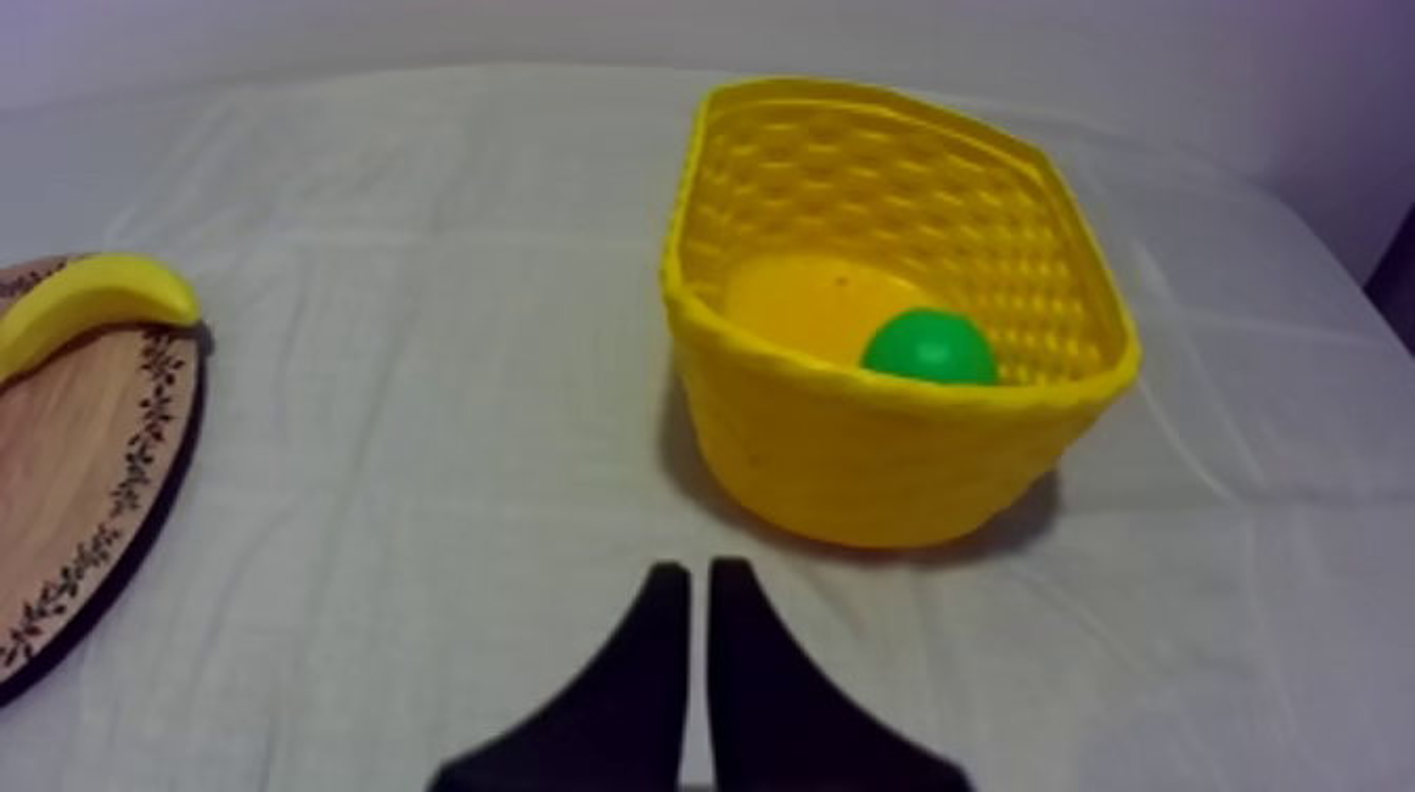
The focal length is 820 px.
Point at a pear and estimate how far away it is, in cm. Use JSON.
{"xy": [929, 348], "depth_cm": 31.9}
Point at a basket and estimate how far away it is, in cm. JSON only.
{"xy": [885, 453], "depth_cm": 26.4}
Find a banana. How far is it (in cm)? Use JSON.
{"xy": [87, 302], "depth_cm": 32.2}
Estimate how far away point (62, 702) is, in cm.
21.2
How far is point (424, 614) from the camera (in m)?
0.28
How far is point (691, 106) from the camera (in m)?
0.57
